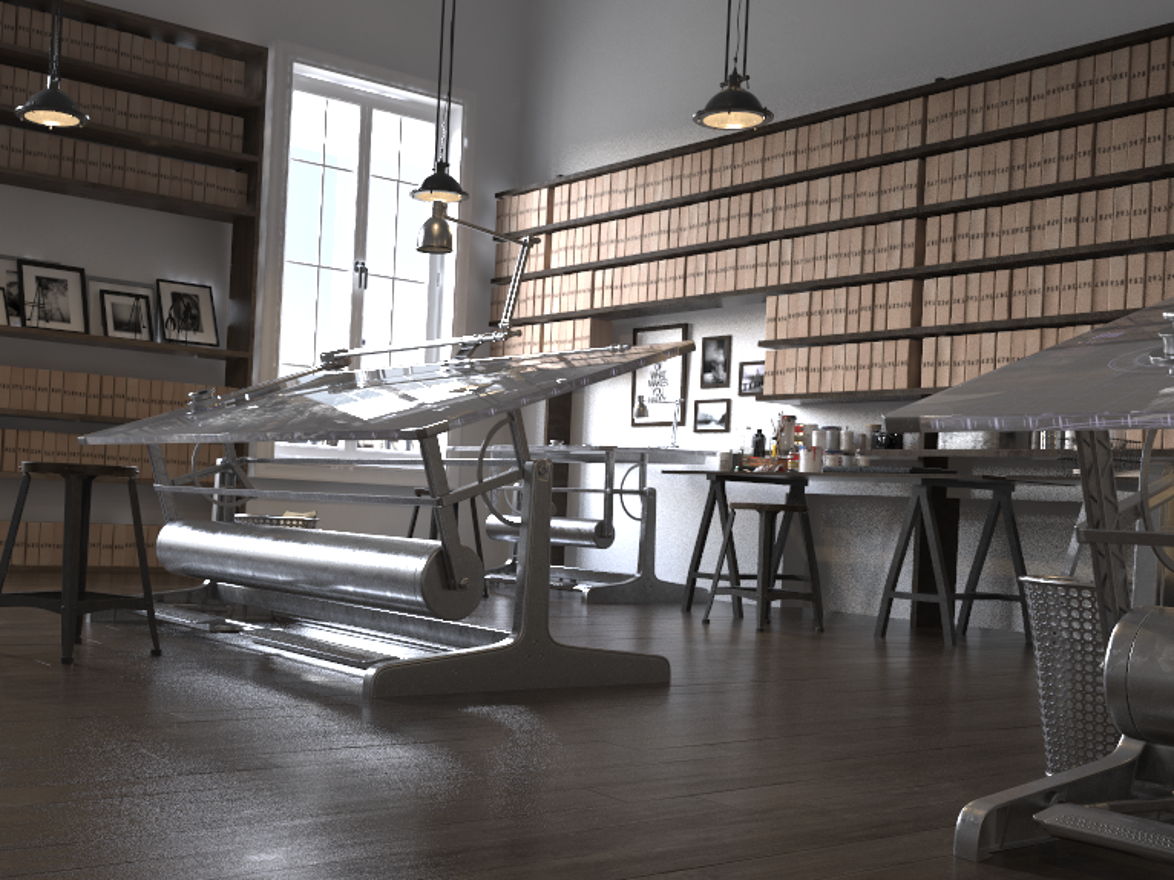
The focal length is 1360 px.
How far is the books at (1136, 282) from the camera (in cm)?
535.0
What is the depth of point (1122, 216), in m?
5.37
